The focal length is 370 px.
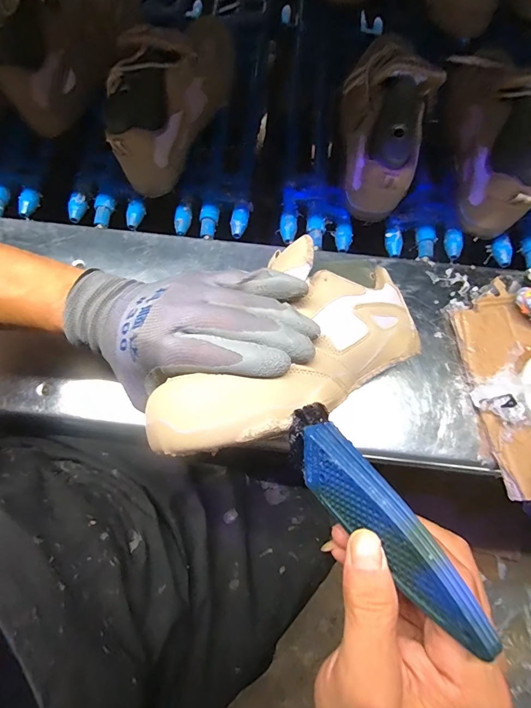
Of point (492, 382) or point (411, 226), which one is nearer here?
point (492, 382)

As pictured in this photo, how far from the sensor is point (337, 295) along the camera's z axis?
0.298 meters

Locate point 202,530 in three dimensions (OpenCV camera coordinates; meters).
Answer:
(-0.068, 0.190, 0.399)

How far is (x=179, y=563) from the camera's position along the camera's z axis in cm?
35.3

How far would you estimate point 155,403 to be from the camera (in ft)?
0.769

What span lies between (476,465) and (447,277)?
0.681 feet

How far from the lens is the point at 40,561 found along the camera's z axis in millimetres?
212

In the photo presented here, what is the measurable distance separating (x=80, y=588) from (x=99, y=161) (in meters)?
0.509

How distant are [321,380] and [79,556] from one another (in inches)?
8.59

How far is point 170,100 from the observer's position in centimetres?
42.4

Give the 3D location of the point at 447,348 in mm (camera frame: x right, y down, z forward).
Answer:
(199, -6, 403)

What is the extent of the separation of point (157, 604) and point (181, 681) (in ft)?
0.367

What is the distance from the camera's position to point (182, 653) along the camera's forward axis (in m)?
0.348

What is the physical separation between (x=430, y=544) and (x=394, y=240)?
1.337ft

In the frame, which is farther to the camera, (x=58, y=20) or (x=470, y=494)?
(x=470, y=494)

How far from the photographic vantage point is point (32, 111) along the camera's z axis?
494 millimetres

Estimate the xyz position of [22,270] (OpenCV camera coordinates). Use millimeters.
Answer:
(-187, -64, 284)

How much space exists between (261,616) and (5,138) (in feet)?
2.277

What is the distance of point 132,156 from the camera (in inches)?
16.69

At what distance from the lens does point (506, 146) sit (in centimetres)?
42.9

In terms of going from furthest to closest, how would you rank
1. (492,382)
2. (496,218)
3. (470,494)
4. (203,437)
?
1. (470,494)
2. (496,218)
3. (492,382)
4. (203,437)

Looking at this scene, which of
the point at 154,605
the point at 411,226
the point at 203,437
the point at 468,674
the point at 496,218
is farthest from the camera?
the point at 411,226

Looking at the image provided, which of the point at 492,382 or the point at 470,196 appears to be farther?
the point at 470,196
